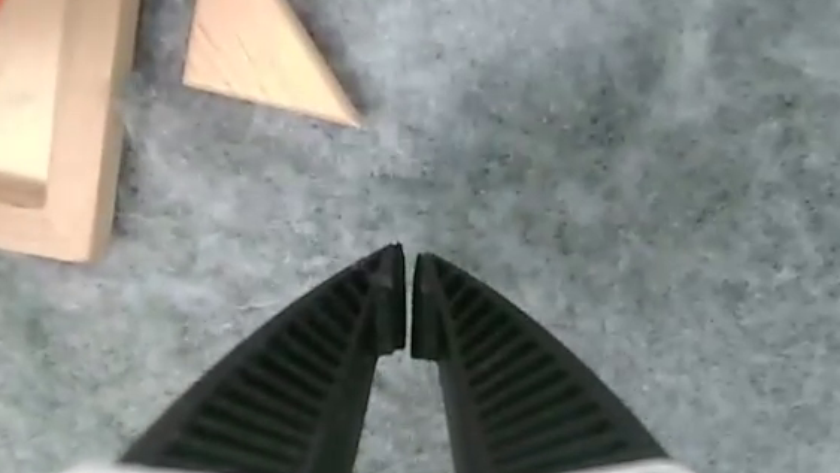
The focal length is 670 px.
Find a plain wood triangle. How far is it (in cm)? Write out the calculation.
Location: (258, 33)
Edge pixels: (182, 79), (291, 10)
Span in pixels = √((291 − 182)² + (79 − 10)²) = 129 px
Physical span ≈ 2.5 cm
Depth = focal length × physical span / span in pixels = 670 × 2.5 / 129 = 13.0 cm
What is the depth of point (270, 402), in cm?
8.9
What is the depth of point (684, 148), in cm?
13.8
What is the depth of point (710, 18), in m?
0.133
